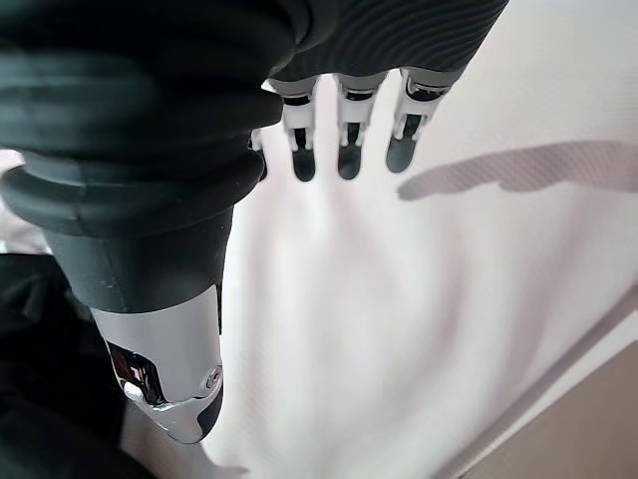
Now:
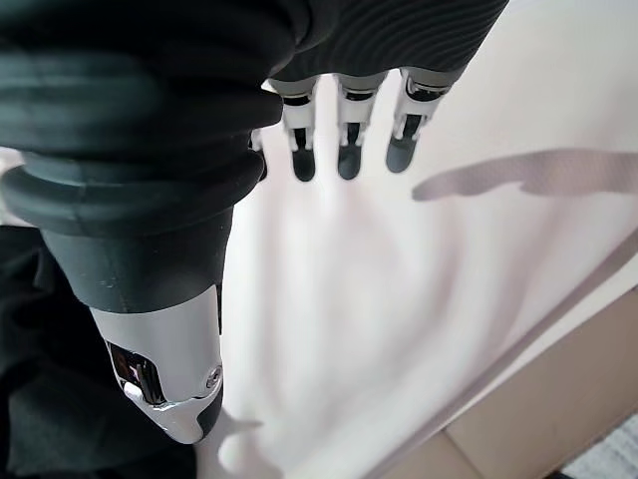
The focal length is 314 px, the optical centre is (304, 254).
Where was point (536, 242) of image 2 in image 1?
[557, 262]
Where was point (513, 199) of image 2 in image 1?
[527, 212]
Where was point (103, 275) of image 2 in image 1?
on the gripper
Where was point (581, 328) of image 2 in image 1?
[616, 359]
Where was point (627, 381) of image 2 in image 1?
out of view
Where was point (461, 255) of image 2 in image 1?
[468, 278]
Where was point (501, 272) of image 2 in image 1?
[518, 297]
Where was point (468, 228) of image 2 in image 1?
[475, 246]
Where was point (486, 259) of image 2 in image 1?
[499, 282]
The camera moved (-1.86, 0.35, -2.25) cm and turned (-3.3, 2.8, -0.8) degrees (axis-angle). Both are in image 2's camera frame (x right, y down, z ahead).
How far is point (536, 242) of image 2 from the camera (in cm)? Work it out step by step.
In image 1: (557, 262)
Lens distortion: small
Without the rotation = (557, 262) rotated by (3.3, -2.8, 0.8) degrees = (533, 247)
Parallax in y = 247 − 242 = 5 px, too small to triangulate
Depth ≈ 22.4 cm
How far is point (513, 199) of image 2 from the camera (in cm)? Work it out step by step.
In image 1: (527, 212)
Lens distortion: small
Without the rotation = (527, 212) rotated by (3.3, -2.8, 0.8) degrees = (507, 198)
Parallax in x = 507 − 513 = -6 px, too small to triangulate
Depth ≈ 21.2 cm
